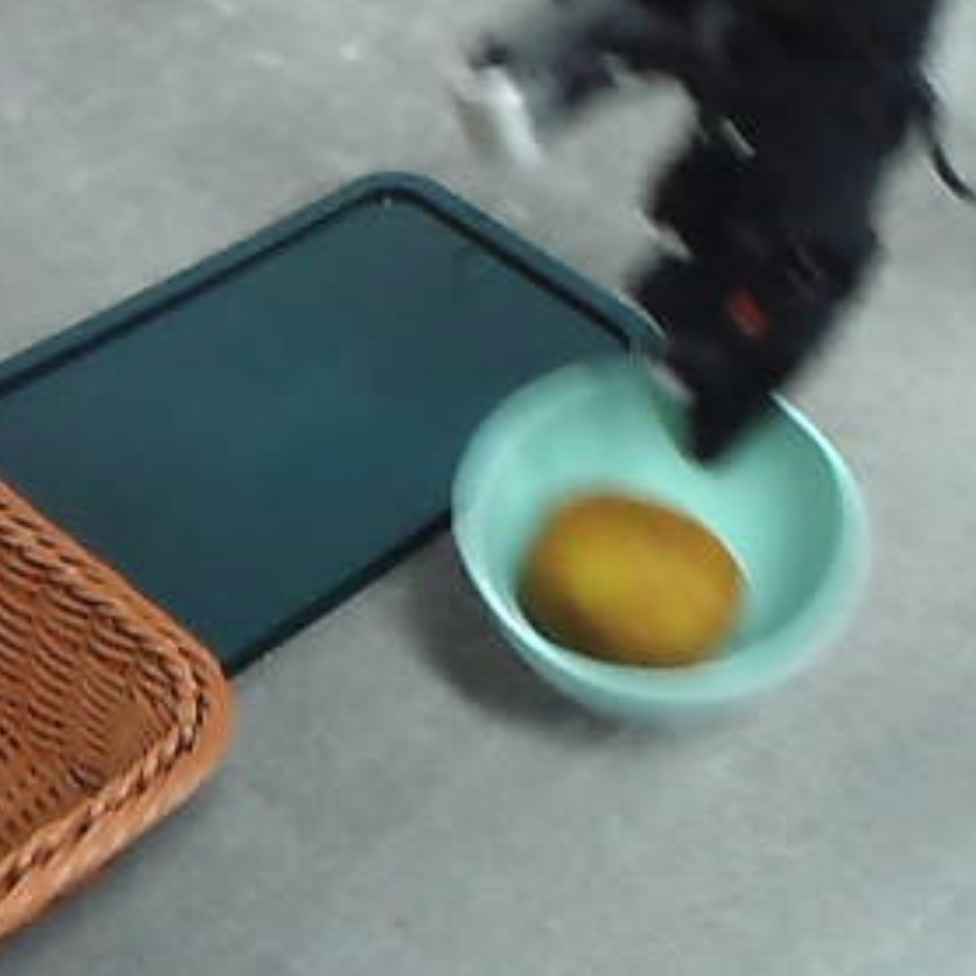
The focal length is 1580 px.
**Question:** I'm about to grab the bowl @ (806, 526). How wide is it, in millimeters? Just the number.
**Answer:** 127

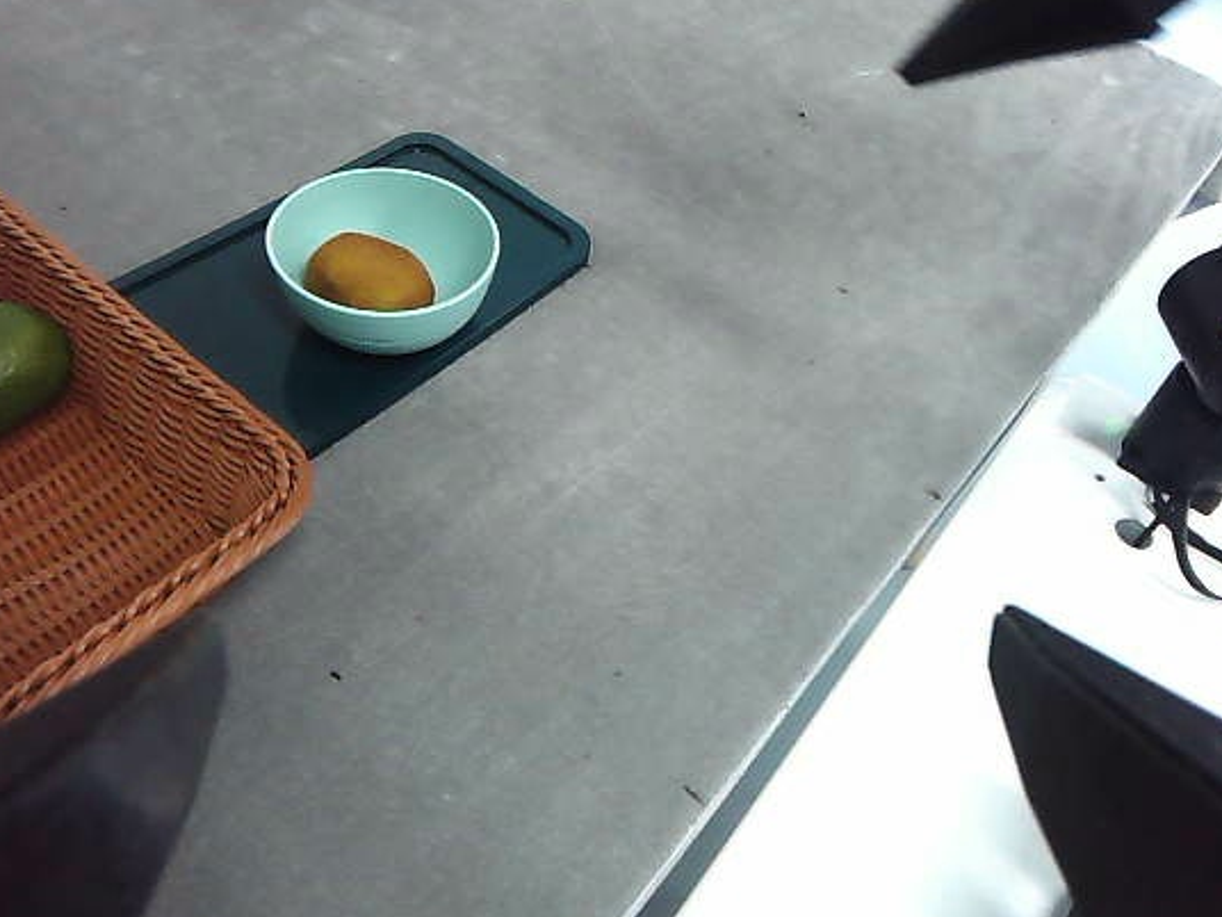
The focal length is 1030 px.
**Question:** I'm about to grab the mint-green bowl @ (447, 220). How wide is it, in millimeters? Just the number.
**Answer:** 118

